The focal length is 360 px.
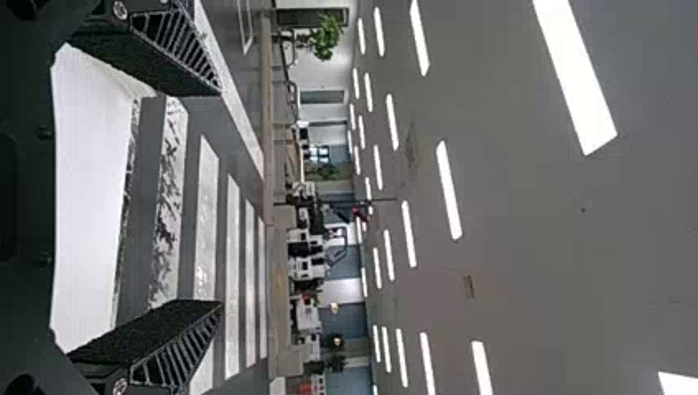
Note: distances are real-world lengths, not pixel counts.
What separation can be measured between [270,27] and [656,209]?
8.35 meters

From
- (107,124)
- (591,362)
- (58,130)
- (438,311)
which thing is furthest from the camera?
(438,311)

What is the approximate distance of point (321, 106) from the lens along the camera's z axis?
13.79 metres

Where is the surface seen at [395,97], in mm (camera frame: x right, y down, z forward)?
(824, -1964, 7149)

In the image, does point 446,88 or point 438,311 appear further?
point 438,311

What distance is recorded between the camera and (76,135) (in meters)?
0.51

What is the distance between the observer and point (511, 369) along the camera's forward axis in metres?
3.24

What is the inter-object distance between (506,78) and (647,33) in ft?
4.49

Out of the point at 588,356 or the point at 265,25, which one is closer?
the point at 588,356

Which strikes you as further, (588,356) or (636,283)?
(588,356)

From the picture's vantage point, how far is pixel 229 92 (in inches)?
180.21

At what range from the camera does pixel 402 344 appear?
26.306ft

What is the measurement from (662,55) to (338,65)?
1146.3 cm

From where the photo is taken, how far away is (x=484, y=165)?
11.582 ft

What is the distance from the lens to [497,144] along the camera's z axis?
3.23m

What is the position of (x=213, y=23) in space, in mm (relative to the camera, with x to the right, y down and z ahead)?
(-1584, -1930, 3977)

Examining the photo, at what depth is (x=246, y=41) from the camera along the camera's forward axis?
5.93 meters

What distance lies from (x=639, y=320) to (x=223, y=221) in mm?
3584

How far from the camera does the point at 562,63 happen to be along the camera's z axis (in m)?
2.29

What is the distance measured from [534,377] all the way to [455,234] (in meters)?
1.81

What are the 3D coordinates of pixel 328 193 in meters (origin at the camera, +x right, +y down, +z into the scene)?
(-1.000, -0.099, 13.667)

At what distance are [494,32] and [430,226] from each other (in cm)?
298.4

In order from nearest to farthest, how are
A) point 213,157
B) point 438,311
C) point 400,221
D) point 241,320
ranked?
1. point 213,157
2. point 241,320
3. point 438,311
4. point 400,221
